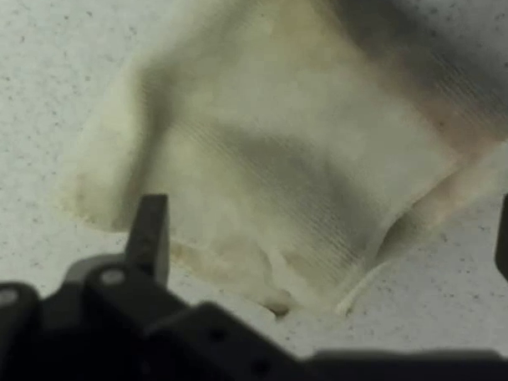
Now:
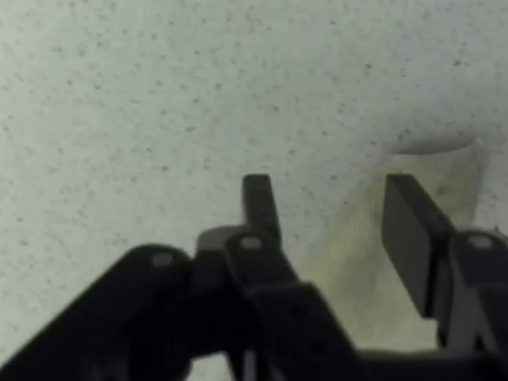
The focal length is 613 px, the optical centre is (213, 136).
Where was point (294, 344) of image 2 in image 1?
on the gripper
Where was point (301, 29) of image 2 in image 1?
out of view
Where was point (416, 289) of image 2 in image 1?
on the gripper
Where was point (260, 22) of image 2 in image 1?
out of view
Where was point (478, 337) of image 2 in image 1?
on the gripper
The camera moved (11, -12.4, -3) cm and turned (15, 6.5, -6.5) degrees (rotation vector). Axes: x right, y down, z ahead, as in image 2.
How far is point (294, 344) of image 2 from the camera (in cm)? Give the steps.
Match in image 1: it moves with the camera, so can't triangulate
Depth ≈ 9.0 cm
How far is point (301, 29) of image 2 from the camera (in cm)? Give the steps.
Match in image 1: out of view, so can't triangulate
Depth ≈ 23.7 cm
